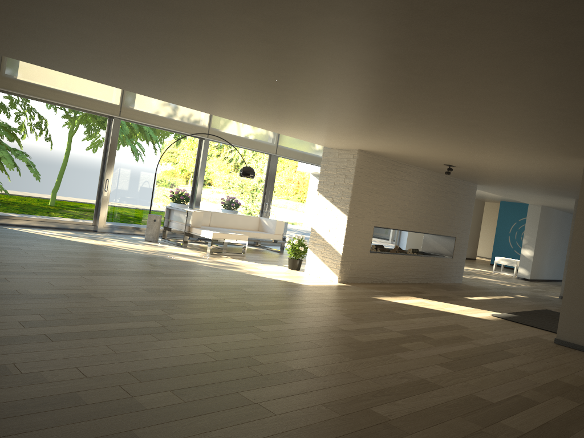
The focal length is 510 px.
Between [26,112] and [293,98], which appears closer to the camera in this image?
[293,98]

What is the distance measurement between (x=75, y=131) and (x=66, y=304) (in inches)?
220

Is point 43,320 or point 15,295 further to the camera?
point 15,295

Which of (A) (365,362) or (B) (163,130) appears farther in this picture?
(B) (163,130)

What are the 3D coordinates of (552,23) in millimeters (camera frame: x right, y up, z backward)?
(1109, 804, -2154)

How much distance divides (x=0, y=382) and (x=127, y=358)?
70 cm

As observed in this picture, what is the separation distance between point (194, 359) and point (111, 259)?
3.68 metres

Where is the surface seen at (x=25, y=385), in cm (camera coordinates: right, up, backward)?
(-124, -81, -236)

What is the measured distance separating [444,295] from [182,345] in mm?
5421

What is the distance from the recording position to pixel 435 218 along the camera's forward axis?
8944mm

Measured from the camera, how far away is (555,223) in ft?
44.7

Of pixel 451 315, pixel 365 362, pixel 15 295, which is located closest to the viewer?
pixel 365 362

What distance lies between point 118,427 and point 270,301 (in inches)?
125

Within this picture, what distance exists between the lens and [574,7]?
1981 millimetres

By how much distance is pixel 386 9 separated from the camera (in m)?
2.27

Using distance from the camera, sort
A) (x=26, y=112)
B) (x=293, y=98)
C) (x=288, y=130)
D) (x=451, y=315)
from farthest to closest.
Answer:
(x=26, y=112) > (x=288, y=130) > (x=451, y=315) > (x=293, y=98)

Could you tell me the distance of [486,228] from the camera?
69.7ft

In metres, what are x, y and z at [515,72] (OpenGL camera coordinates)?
(1.26, 0.79, -2.86)

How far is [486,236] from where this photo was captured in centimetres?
2122

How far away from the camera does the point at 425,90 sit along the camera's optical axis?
3.53 m

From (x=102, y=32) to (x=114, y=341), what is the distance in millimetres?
2009

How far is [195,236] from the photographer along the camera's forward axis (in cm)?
866

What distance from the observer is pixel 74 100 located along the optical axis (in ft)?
27.5
